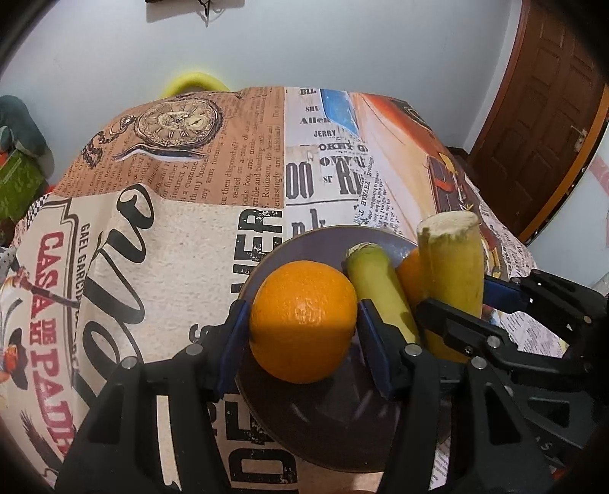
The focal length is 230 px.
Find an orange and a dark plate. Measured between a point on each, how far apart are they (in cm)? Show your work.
Orange: at (303, 316), depth ≈ 9.6 cm
Dark plate: at (335, 422), depth ≈ 11.3 cm
Gap across the image ≈ 8.2 cm
Depth gap = 11.3 - 9.6 = 1.7 cm
Distance = √(gap across the image² + depth gap²) = √(8.2² + 1.7²) = 8.4 cm
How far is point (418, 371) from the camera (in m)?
0.062
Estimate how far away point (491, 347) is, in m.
0.067
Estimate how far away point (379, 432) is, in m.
0.108
